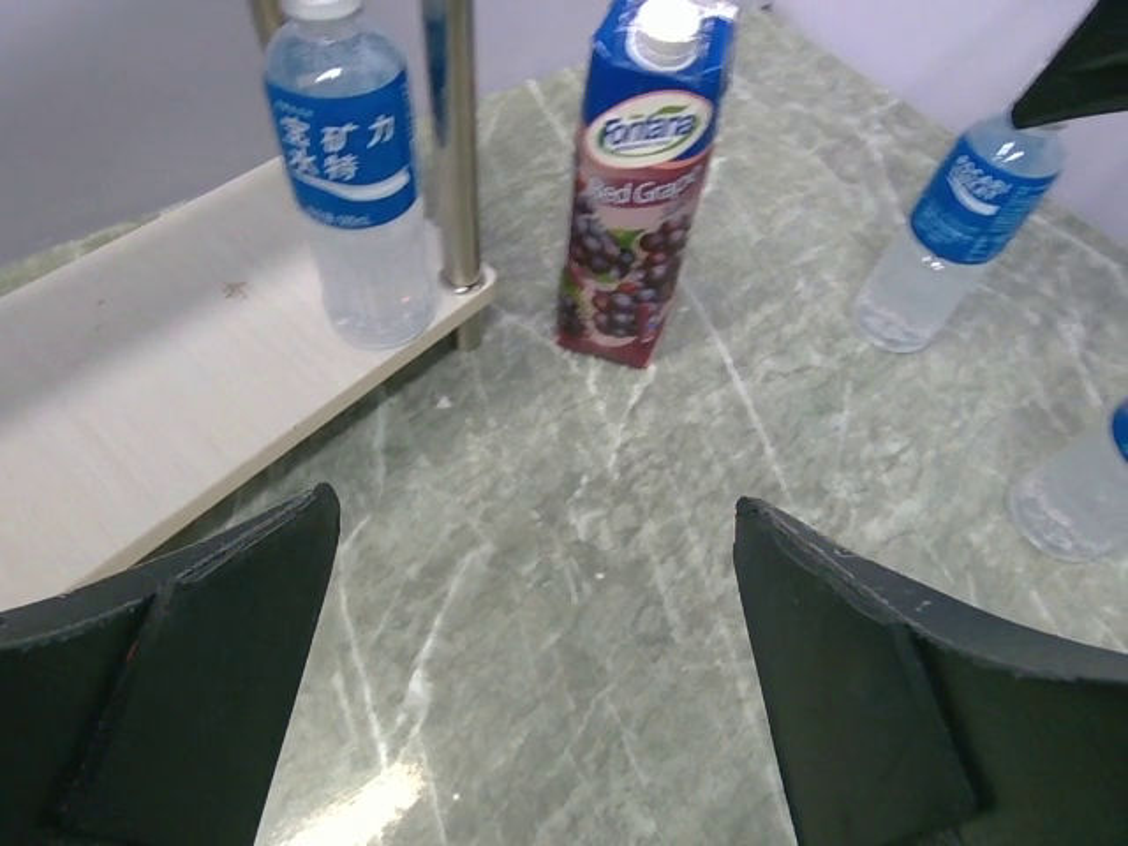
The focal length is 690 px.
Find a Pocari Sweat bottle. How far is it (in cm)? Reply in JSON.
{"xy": [339, 97], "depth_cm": 28.2}
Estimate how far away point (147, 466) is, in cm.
36.4
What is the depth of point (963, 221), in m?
0.434
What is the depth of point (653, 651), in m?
0.397
